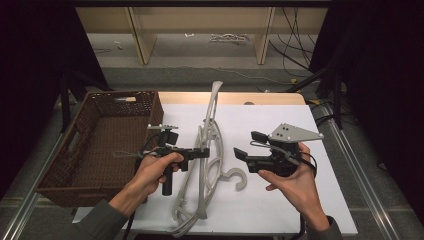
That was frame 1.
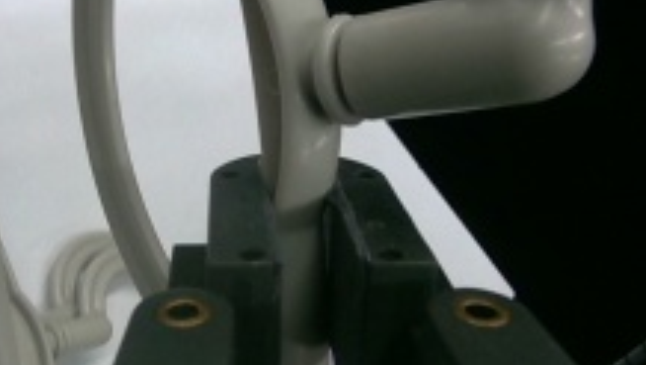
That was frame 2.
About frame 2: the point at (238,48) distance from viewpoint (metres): 0.452
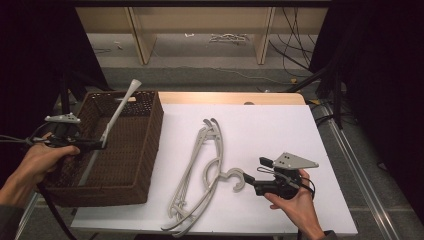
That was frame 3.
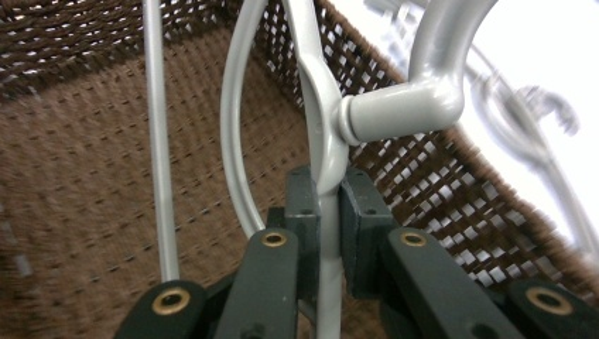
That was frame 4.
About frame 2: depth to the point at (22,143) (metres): 0.277
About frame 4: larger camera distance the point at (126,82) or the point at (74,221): point at (126,82)
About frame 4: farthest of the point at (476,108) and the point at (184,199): point at (476,108)
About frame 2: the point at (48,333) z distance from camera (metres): 0.239
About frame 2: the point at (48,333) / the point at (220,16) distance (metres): 0.283
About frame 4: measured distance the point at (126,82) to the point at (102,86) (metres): 0.019
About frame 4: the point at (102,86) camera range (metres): 0.263
